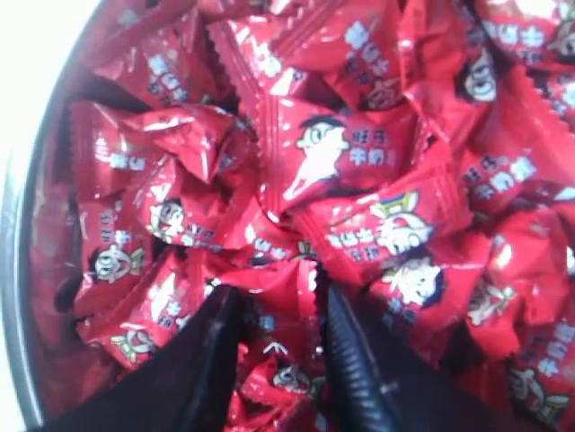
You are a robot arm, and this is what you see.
The up/down offset of the red candy at column 328, row 152 from the tool axis, in the end effector's frame, is 4.5 cm up.
Measured left/right from the fingertips, the red candy at column 328, row 152 sits 1.1 cm to the right.
In this image, the depth of the red candy at column 328, row 152 is roughly 10.5 cm.
